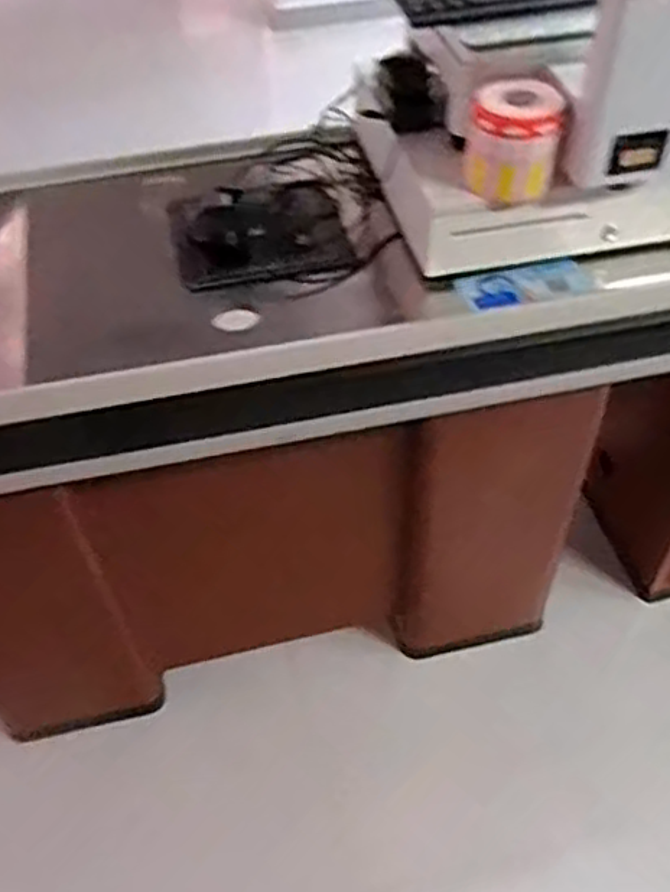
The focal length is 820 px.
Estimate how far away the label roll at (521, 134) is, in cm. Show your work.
Edges: (515, 78), (515, 205)
Real span ≈ 15.8 cm
Apparent span = 205 − 78 = 127 px
Depth = focal length × real span / apparent span = 820 × 15.8 / 127 = 102.0 cm
